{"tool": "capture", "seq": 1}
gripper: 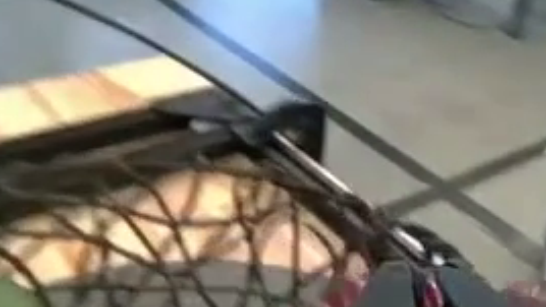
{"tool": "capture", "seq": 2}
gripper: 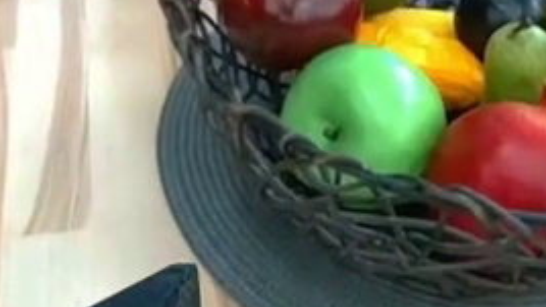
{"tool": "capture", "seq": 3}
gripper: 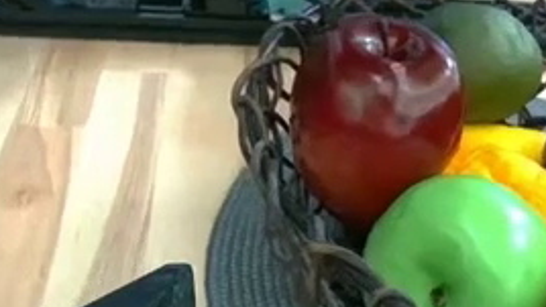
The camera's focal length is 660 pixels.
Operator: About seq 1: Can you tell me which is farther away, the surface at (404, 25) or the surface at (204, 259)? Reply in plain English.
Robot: the surface at (404, 25)
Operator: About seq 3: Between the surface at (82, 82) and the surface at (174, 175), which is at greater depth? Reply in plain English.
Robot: The surface at (82, 82) is the more distant one.
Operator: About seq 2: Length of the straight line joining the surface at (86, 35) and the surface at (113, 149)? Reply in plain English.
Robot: Estimated: 118 millimeters.
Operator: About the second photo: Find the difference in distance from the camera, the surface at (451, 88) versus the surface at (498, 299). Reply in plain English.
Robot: Depth difference is 52 millimeters.
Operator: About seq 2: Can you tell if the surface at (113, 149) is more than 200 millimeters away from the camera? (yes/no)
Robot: yes
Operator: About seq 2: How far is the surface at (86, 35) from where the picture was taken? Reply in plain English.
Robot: 478 millimeters, roughly.
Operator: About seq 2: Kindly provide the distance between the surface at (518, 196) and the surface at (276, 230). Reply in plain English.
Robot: 131 millimeters or so.
